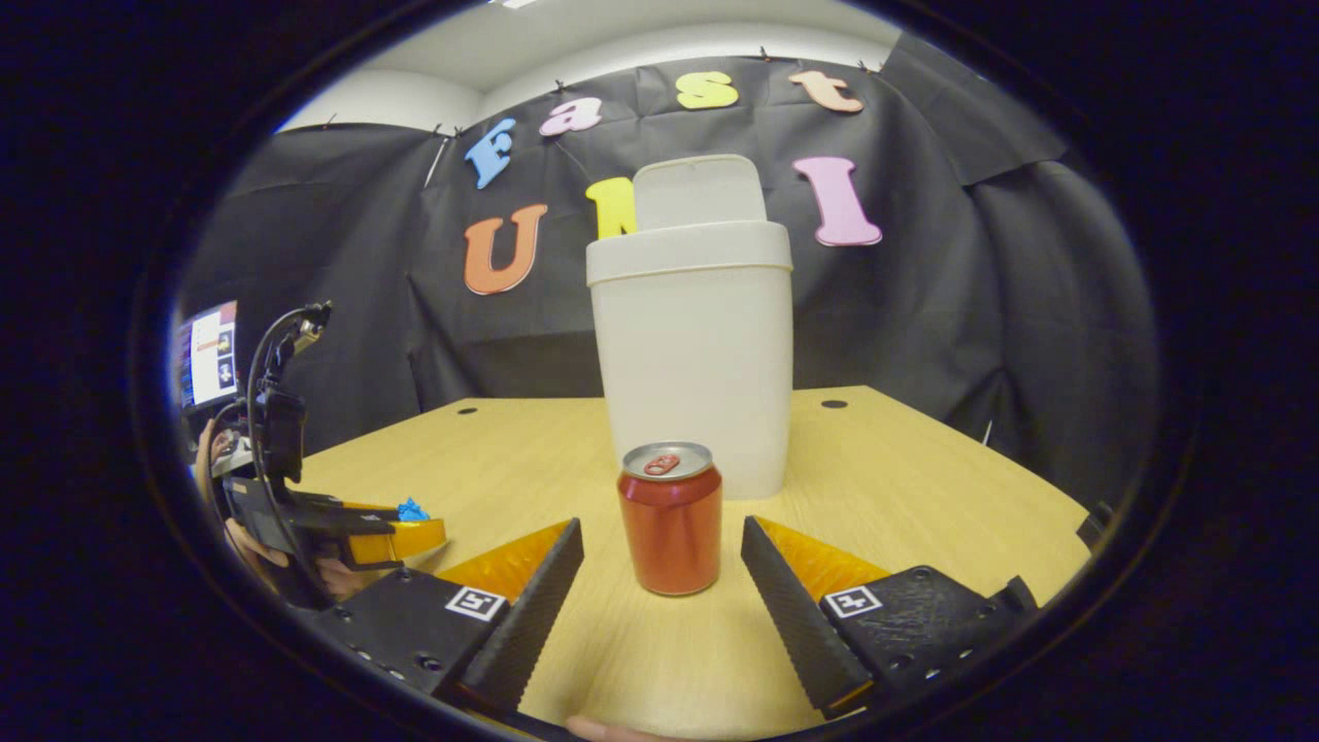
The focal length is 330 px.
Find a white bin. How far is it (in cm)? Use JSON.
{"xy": [688, 279], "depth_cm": 27.0}
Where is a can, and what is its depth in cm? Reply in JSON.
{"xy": [671, 482], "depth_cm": 17.0}
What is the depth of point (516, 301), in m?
0.823
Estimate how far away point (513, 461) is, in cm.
44.2
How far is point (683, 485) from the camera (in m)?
0.169
